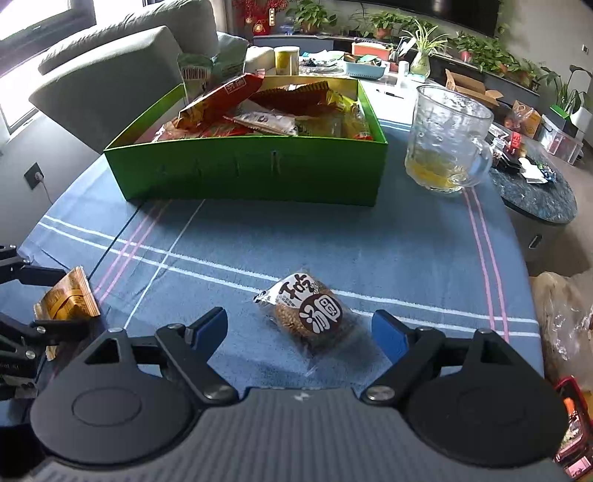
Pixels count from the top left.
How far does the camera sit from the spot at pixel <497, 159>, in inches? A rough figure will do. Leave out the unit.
25
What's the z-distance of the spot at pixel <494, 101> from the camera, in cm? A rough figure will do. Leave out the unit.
153
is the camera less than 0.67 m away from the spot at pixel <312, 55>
No.
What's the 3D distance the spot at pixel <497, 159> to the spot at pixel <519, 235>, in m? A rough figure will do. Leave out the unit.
0.23
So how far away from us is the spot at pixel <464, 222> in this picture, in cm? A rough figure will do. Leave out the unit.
24
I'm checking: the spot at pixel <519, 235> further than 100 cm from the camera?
No.
